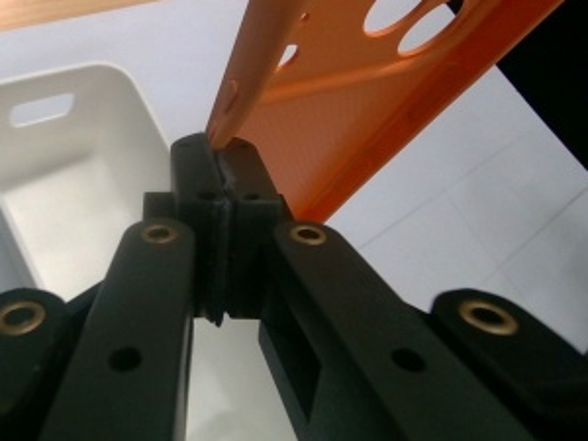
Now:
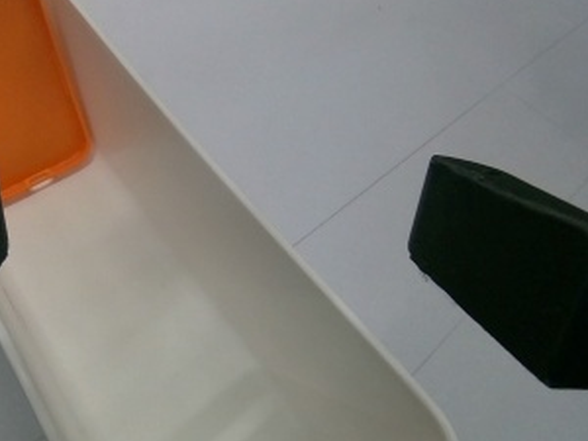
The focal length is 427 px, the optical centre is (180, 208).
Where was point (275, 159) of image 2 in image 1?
hidden
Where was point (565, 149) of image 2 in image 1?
[476, 253]
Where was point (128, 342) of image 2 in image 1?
hidden
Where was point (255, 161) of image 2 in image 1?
hidden
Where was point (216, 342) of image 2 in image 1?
[203, 384]
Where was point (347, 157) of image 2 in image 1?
hidden
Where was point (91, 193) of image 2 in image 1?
[117, 242]
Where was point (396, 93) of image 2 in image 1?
[368, 183]
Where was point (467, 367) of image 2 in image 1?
hidden
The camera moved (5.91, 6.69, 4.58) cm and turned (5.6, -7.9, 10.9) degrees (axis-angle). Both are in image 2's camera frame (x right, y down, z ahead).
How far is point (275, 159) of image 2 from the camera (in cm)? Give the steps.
Same point in image 1: hidden, so can't triangulate
Estimated depth ≈ 28.9 cm
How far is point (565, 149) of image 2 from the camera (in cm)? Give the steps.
Same point in image 1: (476, 253)
Lens distortion: small
Without the rotation = (476, 253) rotated by (-5.6, 7.9, -10.9) degrees = (584, 233)
Parallax in y = 233 − 149 = 84 px
Pixels from centre = 233 − 208 = 25 px
Depth = (focal length × move down − pixels from centre × move ahead) ÷ parallax = (427 × 6.69 − 25 × 4.58) ÷ 84 = (2856.63 − 114.5) ÷ 84 = 2742.13 ÷ 84 = 32.6 cm
